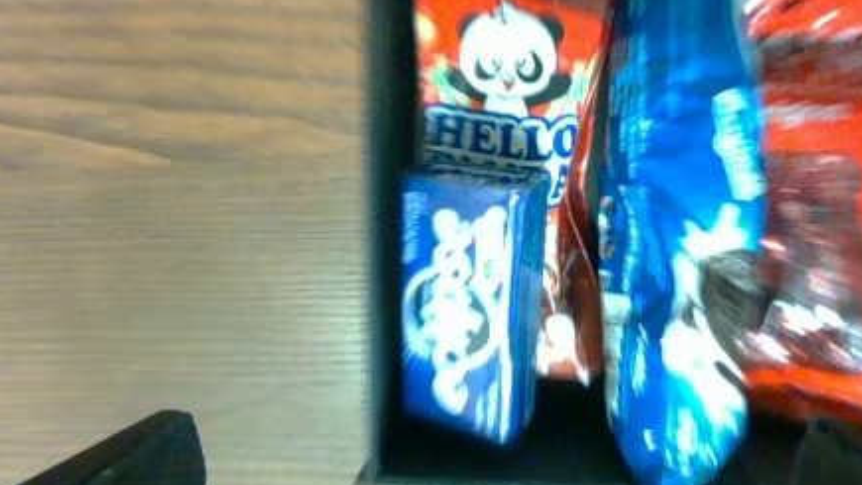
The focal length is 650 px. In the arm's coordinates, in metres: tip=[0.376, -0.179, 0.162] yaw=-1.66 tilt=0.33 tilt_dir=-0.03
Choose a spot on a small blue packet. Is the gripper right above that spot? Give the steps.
Small blue packet: pixel (472, 240)
Going straight down, the gripper lands at: (496, 305)
Offset right in the picture ~ -0.007 m
Offset up in the picture ~ 0.018 m
Picture right, in the arm's axes = (cos(yaw), sin(yaw)) = (cos(-1.66), sin(-1.66)) = (-0.089, -0.996)
Picture up, in the arm's axes = (-sin(yaw), cos(yaw)) = (0.996, -0.089)
Move = offset right * picture right + offset up * picture up = -0.007 * (-0.089, -0.996) + 0.018 * (0.996, -0.089) = (0.019, 0.005) m
Goal = tip + move = (0.376, -0.179) + (0.019, 0.005) = (0.395, -0.174) m
Length of the move = sqrt(0.019**2 + 0.005**2) = 0.01965 m
Lined up (within 0.02 m)? 0.01965 < 0.02, so yes
